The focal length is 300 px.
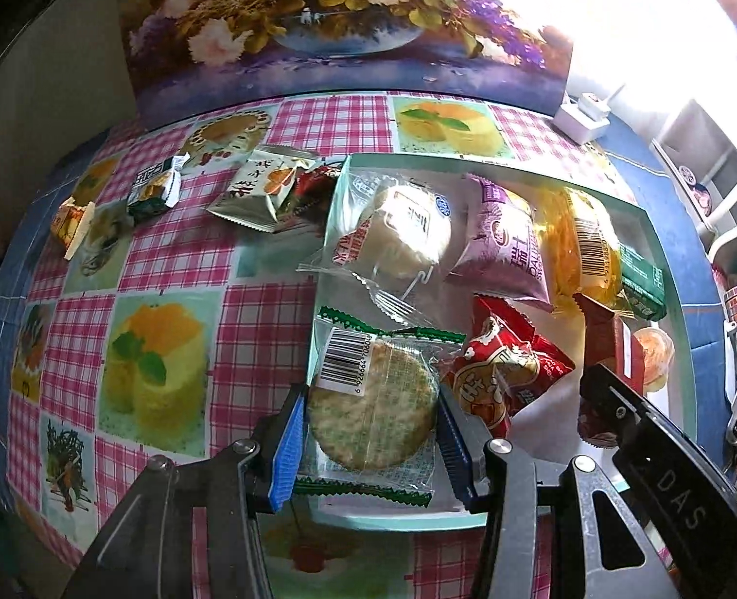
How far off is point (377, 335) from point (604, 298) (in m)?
0.15

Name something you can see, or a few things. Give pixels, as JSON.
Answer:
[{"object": "clear green-edged wrapper", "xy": [372, 409]}]

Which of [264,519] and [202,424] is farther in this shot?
[202,424]

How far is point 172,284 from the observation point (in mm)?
196

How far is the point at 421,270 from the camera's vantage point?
5.85 inches

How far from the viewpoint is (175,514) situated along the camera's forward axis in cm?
4.9

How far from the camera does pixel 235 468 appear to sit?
2.52 inches

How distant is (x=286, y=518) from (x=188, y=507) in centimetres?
10.0

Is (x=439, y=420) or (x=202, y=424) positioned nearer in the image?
(x=439, y=420)

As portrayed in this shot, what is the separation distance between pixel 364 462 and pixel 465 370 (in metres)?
0.06

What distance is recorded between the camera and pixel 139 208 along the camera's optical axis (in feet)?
0.69

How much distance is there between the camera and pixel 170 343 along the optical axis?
0.580ft

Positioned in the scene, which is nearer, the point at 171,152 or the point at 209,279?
the point at 209,279

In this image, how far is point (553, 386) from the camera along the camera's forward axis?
158 millimetres

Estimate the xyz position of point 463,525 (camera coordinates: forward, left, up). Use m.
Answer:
(0.107, -0.046, -0.108)

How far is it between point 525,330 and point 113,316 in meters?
0.30

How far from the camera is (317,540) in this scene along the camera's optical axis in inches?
4.98

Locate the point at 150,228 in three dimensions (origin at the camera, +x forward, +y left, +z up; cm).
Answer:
(22.1, 20.6, 7.0)
